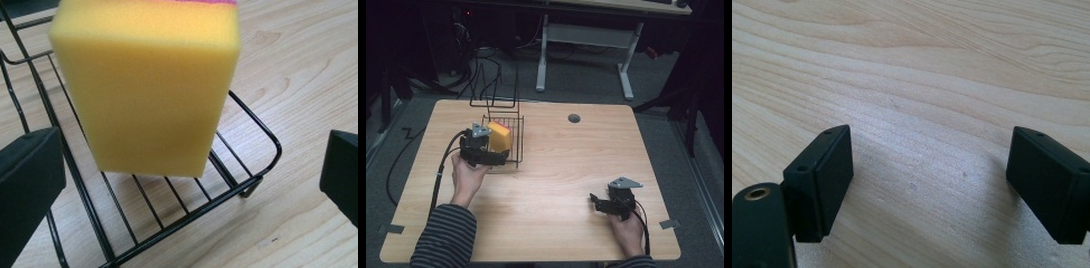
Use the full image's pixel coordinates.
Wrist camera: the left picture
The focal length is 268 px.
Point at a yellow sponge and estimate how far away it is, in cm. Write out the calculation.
Location: (147, 79)
Edge pixels: (65, 77), (227, 89)
Size in the image = √((227 − 65)² + (89 − 77)²) = 162 px
Physical size ≈ 6.6 cm
Distance from the camera = focal length × physical size ÷ size in the image = 268 × 6.6 ÷ 162 = 10.9 cm
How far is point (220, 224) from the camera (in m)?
0.196
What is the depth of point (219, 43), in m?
0.095
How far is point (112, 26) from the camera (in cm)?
9.5
